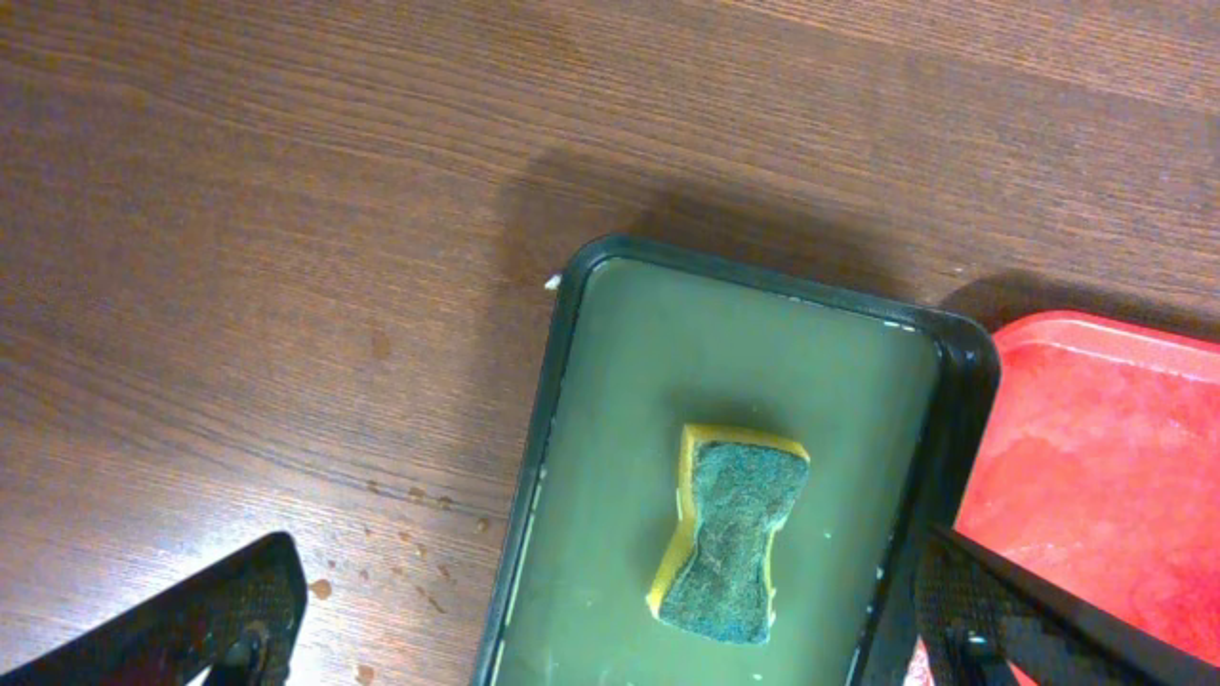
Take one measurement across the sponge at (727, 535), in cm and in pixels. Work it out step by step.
True size ≈ 9.6 cm
Endpoints: (705, 637), (750, 430)
Apparent size = √((750 − 705)² + (637 − 430)²) = 212 px
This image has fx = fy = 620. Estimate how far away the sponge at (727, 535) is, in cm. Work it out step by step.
Depth = focal length × true size / apparent size = 620 × 9.6 / 212 = 28.1 cm
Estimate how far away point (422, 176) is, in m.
0.297
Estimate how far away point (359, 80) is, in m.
0.295
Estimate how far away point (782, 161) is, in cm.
29.2
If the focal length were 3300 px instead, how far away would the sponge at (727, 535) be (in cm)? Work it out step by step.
Depth = focal length × true size / apparent size = 3300 × 9.6 / 212 = 149.4 cm
